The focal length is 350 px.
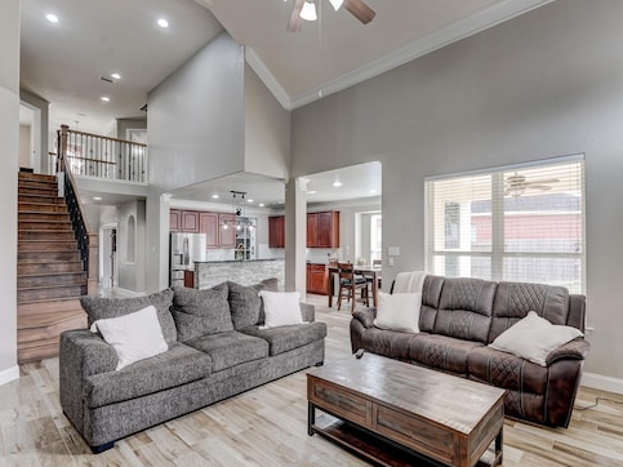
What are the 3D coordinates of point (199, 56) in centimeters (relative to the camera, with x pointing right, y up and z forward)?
(-206, 331, 673)

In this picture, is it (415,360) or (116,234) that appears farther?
(116,234)

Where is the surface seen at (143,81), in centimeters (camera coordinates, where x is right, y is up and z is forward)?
(-366, 334, 804)

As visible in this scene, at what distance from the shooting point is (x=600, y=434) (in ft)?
7.33

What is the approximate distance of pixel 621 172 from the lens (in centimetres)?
282

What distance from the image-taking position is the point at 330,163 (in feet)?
17.6

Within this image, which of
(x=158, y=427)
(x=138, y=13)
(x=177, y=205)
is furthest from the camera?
(x=177, y=205)

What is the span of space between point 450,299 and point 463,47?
9.34 ft

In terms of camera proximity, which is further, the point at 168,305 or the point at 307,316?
the point at 307,316

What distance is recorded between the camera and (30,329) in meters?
4.16

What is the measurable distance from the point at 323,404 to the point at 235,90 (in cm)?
497

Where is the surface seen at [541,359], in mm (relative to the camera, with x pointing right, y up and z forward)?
(1696, -926, 2399)

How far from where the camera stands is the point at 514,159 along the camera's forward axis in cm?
343

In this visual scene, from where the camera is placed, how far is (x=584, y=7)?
119 inches

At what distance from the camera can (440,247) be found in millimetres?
4124

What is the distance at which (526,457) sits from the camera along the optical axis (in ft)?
6.66

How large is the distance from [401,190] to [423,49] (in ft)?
5.62

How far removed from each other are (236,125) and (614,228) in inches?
197

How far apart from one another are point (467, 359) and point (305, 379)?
1.52 meters

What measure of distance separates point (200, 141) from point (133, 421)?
16.9ft

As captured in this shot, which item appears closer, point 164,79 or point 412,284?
point 412,284

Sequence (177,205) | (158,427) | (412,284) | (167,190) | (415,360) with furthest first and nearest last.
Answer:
(177,205) > (167,190) > (412,284) > (415,360) > (158,427)

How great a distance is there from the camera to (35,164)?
847 cm
